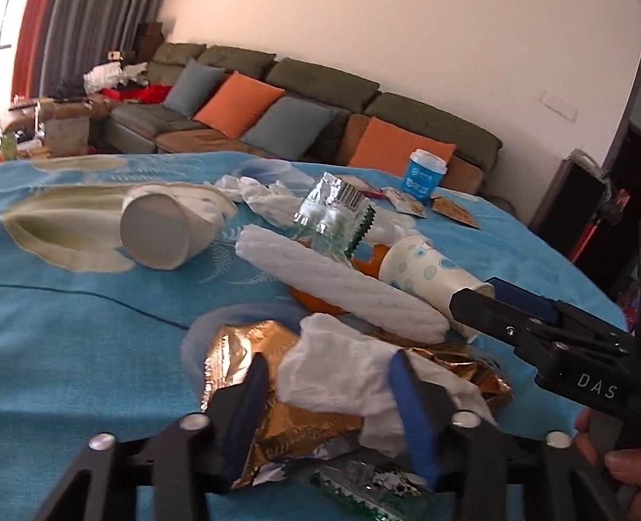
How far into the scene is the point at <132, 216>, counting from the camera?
16.4 cm

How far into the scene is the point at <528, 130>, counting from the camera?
133.5 cm

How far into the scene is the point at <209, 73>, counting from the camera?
180.1 cm

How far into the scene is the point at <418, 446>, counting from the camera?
7.3 cm

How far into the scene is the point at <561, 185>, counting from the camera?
117.1 cm

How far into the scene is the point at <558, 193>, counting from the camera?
118.5 cm

